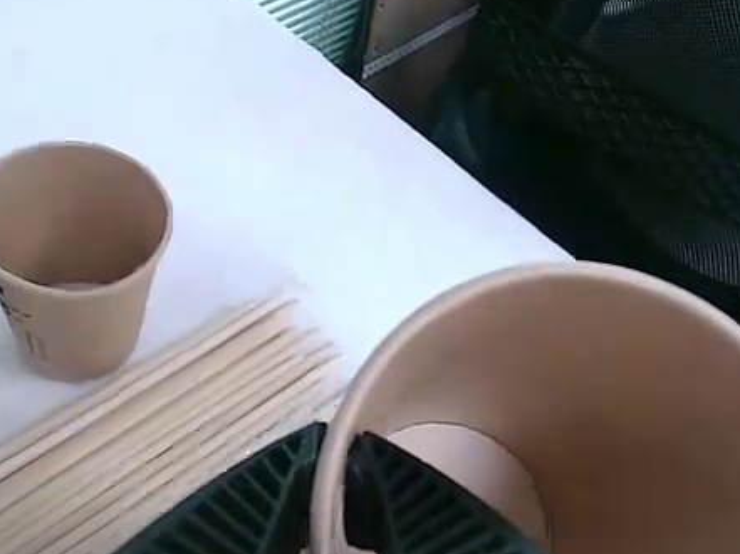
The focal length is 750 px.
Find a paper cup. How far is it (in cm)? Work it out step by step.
Location: (64, 219)
Opposite edges: (28, 148), (133, 347)
Span in the image = √((133 - 28)² + (347 - 148)²) = 225 px
Real span ≈ 9.0 cm
Depth = focal length · real span / span in the image = 750 · 9.0 / 225 = 30.0 cm
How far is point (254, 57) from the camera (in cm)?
46.9
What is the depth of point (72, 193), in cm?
30.0
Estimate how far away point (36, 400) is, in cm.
32.9
